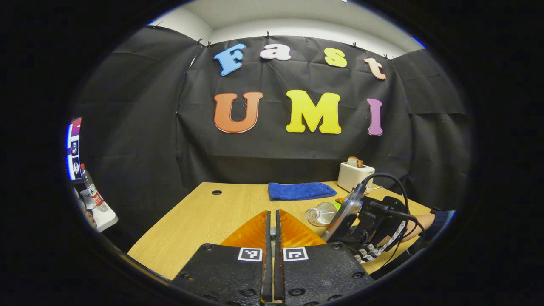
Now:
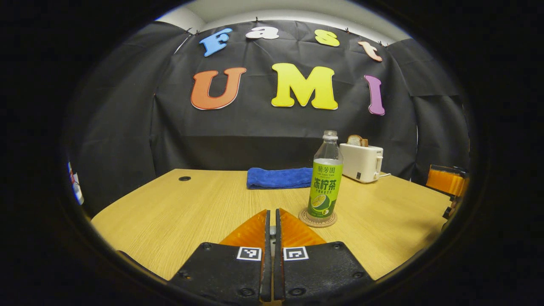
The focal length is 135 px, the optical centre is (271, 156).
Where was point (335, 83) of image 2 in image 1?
[340, 108]
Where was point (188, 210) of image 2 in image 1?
[233, 219]
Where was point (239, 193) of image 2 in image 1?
[264, 205]
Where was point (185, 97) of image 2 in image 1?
[208, 118]
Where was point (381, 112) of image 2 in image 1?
[379, 133]
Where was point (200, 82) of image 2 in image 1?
[221, 104]
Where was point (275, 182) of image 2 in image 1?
[290, 196]
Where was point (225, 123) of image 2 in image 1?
[248, 146]
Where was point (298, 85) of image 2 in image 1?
[308, 112]
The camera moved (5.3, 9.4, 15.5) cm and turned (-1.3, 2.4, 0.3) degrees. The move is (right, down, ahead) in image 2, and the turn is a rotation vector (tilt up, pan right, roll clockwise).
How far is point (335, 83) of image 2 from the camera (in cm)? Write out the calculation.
Same point in image 1: (340, 108)
Lens distortion: too large to triangulate
Depth by eye ≈ 58.2 cm
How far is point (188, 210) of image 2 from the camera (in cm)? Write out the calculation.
Same point in image 1: (233, 219)
Lens distortion: too large to triangulate
Depth by eye ≈ 26.4 cm
